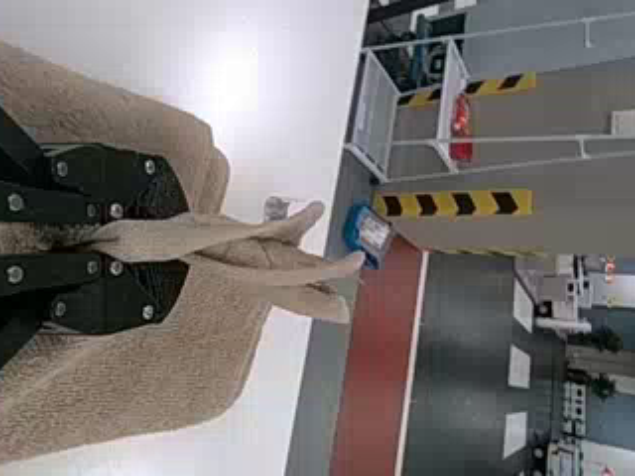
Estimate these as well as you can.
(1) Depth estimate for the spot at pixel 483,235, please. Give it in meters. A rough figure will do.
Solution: around 2.33 m
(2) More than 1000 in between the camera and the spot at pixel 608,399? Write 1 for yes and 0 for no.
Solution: 0
